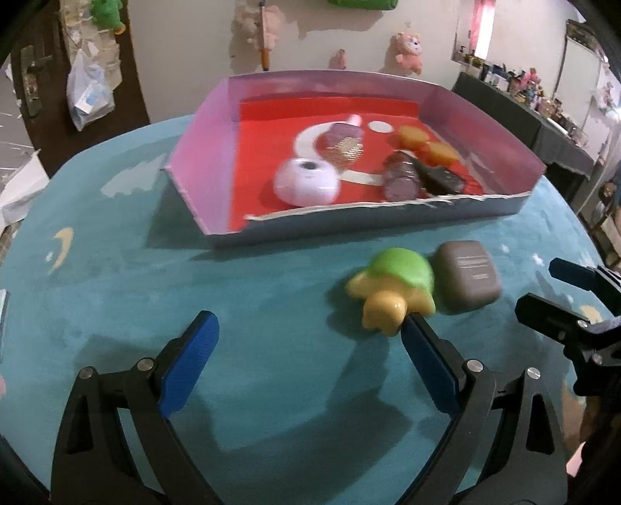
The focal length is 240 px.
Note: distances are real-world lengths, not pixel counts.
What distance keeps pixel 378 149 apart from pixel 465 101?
16.4 centimetres

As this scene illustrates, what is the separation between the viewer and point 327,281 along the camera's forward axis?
143 mm

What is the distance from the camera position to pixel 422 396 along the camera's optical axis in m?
0.100

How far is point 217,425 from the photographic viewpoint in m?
0.089

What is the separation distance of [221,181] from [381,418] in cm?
20.1

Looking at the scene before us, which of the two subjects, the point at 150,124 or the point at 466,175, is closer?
the point at 466,175

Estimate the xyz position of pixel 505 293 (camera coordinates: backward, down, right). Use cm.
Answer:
(-13.5, 3.5, 15.1)

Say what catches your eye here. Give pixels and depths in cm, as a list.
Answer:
- tray [202, 155]: 14.8 cm
- brown case [468, 276]: 12.4 cm
- turtle toy [392, 289]: 11.2 cm

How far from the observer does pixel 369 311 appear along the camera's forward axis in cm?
11.5

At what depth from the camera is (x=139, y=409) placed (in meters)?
0.043

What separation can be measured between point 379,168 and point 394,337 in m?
0.160

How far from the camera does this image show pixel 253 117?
0.880 ft

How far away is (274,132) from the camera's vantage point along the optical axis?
0.255m

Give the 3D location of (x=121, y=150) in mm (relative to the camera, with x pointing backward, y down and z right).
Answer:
(-264, -150, -289)

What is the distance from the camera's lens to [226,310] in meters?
0.129

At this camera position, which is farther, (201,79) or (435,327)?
(201,79)

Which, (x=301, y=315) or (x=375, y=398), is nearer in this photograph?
(x=375, y=398)

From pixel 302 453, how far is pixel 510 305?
0.170 m
